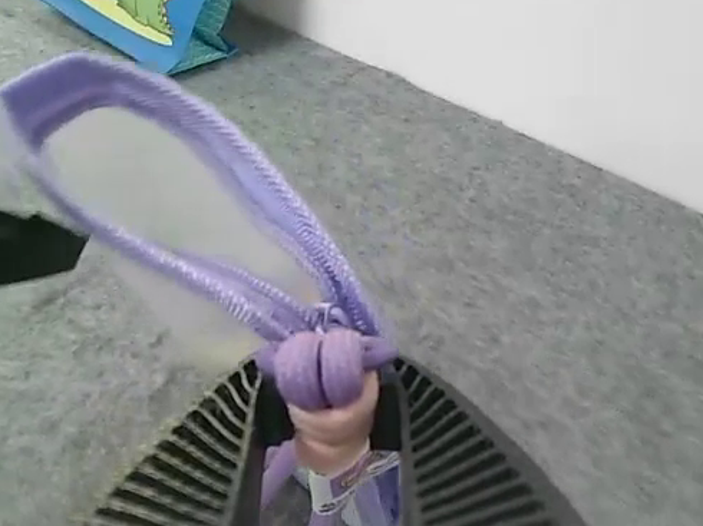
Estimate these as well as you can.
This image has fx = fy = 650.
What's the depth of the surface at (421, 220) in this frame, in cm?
45.0

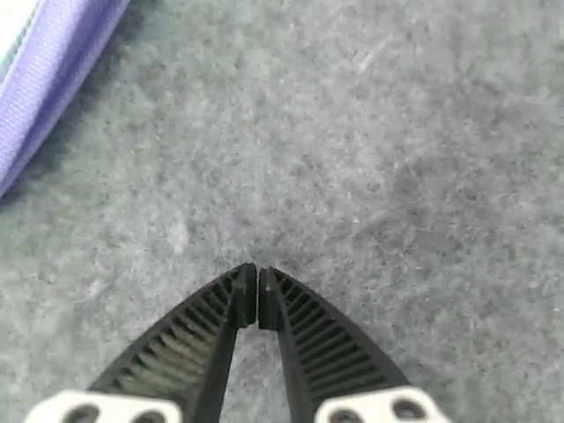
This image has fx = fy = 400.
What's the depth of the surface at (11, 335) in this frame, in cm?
12.2

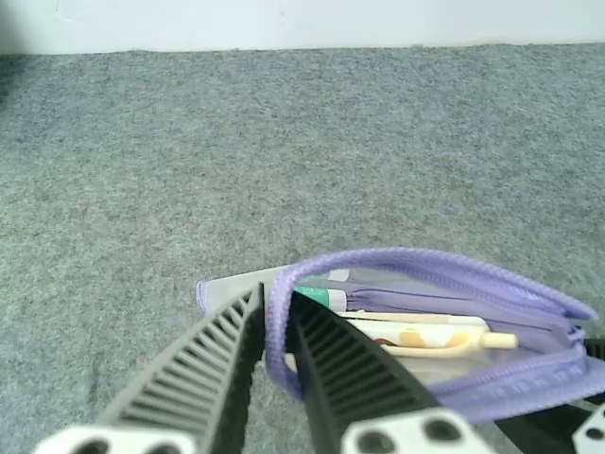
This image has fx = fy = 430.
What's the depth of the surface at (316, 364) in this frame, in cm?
9.6

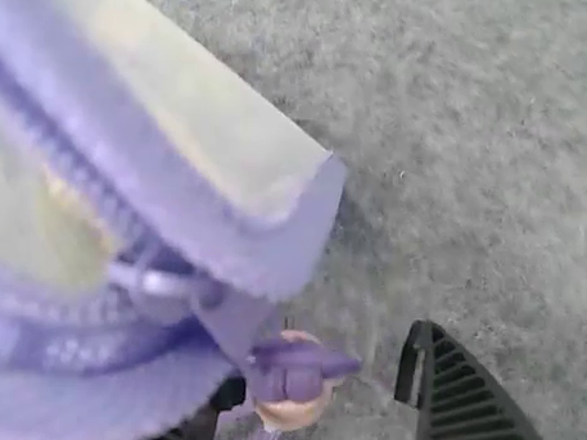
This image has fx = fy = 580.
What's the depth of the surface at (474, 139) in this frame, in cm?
24.7

